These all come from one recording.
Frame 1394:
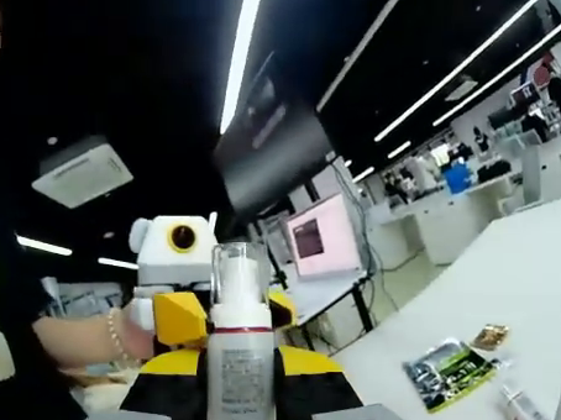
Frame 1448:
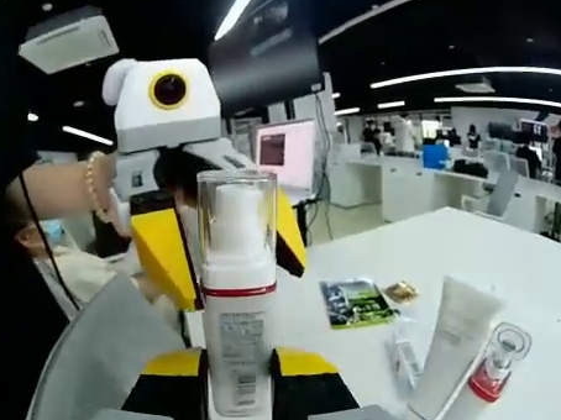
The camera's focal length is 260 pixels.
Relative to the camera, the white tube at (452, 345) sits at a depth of 16.7 centimeters.
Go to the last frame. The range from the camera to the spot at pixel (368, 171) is 377.2 centimeters.
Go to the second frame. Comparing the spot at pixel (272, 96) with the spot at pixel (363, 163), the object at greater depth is the spot at pixel (363, 163).
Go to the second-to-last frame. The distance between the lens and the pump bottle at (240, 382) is 8.4 centimeters.
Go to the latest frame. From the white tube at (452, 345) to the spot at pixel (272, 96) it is 75.5 centimeters.
